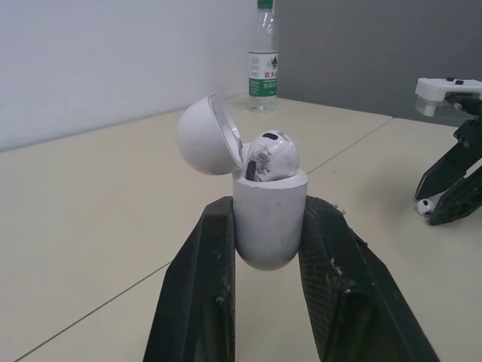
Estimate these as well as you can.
Can you estimate how wide the lid near column 209, row 145 actually is?
Answer:
Roughly 0.7 inches
need width of the white earbud near column 273, row 157
Answer:
Roughly 0.5 inches
What's the depth to the white earbud near column 273, row 157?
Answer:
Roughly 2.9 inches
What distance separates the lid near column 209, row 145 from the white earbud near column 273, row 157?
Answer:
Roughly 0.6 inches
